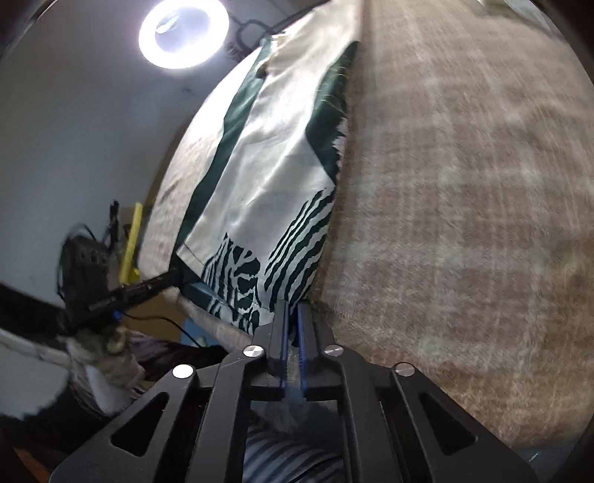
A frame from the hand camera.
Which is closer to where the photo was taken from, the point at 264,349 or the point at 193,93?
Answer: point at 264,349
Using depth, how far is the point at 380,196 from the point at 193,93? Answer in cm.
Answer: 241.6
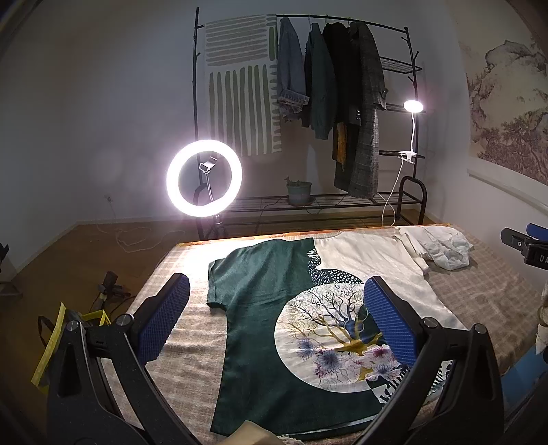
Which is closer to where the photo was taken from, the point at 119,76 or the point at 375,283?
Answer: point at 375,283
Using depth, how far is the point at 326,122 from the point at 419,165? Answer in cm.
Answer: 119.2
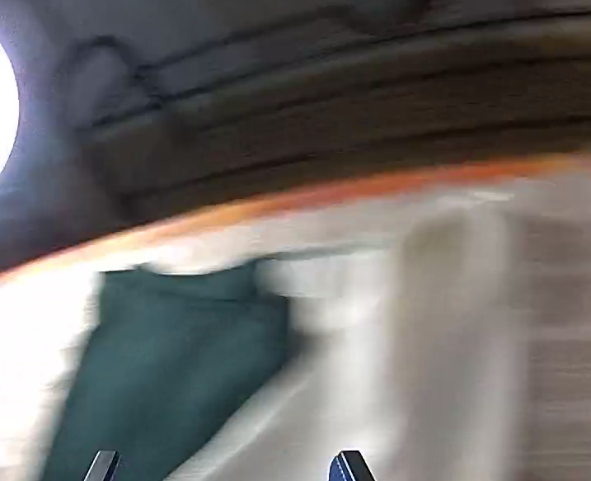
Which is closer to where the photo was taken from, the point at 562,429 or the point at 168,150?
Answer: point at 562,429
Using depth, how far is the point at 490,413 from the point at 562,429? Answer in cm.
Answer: 3.2
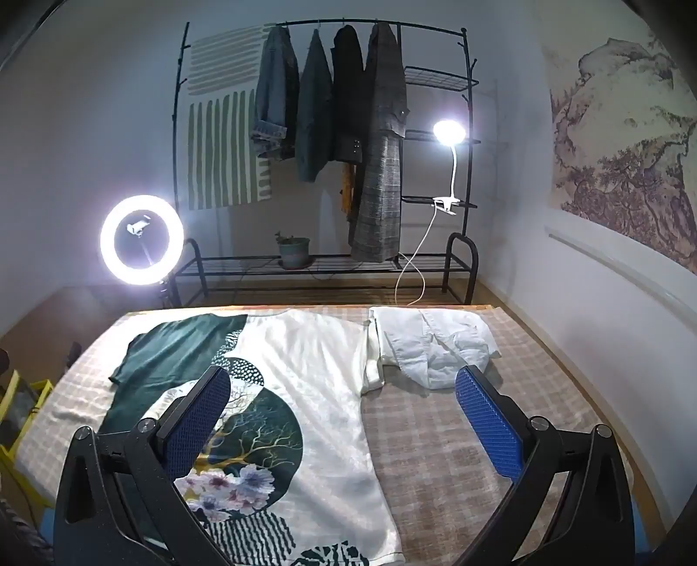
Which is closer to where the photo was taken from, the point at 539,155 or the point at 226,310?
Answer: point at 226,310
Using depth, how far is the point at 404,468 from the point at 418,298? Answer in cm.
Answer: 117.7
